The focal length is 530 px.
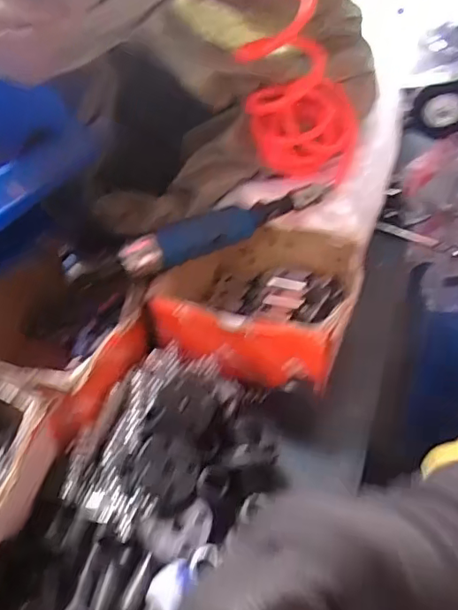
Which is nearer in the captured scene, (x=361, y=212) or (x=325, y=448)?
(x=325, y=448)

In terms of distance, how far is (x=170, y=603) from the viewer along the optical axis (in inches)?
11.74

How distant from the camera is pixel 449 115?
57.4 cm

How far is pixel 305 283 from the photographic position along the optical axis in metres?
0.506

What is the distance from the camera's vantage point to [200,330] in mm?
426

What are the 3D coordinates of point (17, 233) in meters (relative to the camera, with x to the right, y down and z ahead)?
(-0.204, -0.069, 0.493)

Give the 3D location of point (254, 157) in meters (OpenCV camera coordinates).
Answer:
(0.026, -0.156, 0.559)

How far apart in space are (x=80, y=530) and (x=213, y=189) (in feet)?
1.197

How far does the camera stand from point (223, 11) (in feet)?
1.776

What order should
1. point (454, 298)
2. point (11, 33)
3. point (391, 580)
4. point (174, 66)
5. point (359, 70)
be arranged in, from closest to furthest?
point (391, 580), point (11, 33), point (174, 66), point (359, 70), point (454, 298)

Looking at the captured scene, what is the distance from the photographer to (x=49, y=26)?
408 millimetres

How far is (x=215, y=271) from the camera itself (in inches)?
20.84

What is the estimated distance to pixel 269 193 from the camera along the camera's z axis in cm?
58.4

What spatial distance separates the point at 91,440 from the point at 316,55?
428 millimetres

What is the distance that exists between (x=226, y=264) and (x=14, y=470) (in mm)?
295

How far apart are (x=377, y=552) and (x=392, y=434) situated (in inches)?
26.88

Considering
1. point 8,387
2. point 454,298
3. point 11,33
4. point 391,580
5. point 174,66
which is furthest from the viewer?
point 454,298

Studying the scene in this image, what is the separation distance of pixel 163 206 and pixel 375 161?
0.766 feet

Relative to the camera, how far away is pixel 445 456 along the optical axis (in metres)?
0.257

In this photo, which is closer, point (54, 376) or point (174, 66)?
point (54, 376)

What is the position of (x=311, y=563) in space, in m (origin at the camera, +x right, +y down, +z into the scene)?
(0.024, 0.075, 0.158)

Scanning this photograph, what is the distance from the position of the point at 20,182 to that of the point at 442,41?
1.423ft

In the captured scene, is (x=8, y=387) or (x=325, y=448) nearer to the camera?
(x=8, y=387)
